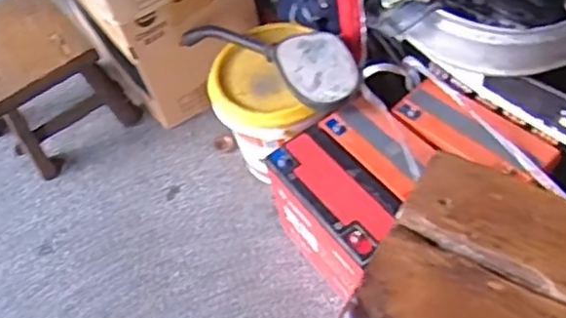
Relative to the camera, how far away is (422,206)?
429mm

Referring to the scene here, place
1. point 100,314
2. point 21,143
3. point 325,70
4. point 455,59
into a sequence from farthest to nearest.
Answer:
point 21,143
point 100,314
point 325,70
point 455,59

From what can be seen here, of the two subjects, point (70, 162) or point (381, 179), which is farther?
point (70, 162)

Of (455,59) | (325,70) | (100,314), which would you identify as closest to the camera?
(455,59)

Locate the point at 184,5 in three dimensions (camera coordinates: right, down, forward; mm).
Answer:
(-138, -215, 900)

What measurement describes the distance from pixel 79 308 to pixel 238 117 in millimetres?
330

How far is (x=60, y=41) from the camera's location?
923mm

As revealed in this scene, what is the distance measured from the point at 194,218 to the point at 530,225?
59.4cm

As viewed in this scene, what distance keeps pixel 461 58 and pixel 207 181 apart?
16.86 inches

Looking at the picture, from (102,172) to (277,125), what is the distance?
1.109 ft

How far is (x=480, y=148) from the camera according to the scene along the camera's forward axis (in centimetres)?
73.2

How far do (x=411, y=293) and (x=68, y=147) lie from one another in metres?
0.768

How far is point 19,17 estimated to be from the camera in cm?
97.8

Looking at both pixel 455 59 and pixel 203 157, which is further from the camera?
pixel 203 157

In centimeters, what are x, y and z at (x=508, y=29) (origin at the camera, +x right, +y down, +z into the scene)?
(21.8, -12.6, 63.2)

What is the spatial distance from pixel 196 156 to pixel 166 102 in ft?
0.308

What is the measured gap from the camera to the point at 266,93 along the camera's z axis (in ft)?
2.726

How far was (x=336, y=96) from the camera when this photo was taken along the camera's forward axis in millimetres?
763

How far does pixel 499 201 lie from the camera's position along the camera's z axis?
1.375 feet

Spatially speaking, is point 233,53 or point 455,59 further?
point 233,53

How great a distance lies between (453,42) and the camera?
68.6cm

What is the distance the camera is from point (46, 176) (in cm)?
100.7

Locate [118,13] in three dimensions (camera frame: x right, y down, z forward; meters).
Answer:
(-0.208, -0.184, 0.807)
